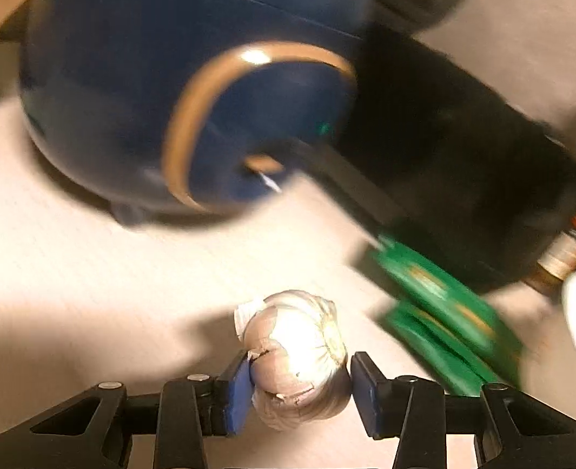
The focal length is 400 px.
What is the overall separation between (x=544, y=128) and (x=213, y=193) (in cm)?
24.6

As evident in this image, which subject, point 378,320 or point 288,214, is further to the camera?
point 288,214

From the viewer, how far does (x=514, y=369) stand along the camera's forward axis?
27.1 cm

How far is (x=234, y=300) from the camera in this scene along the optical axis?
23.5cm

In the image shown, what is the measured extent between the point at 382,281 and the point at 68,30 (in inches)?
10.96

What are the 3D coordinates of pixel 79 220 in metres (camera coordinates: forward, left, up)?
(0.229, 0.131, 0.010)

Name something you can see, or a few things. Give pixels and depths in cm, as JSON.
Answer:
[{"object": "white garlic bulb", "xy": [298, 360], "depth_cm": 12.6}]

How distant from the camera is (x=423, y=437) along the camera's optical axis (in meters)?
0.069

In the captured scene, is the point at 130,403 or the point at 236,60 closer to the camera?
the point at 130,403

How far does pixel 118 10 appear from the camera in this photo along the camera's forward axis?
0.148 m

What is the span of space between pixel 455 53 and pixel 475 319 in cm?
46.8

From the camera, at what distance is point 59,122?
0.182 metres

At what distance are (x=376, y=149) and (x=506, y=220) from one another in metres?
0.125

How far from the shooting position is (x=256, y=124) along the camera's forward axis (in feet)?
0.636

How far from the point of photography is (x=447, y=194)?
30.2 centimetres

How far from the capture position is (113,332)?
7.16 inches

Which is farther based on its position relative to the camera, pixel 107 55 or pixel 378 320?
pixel 378 320

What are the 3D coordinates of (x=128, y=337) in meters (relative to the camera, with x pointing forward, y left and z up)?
(0.184, 0.080, -0.050)
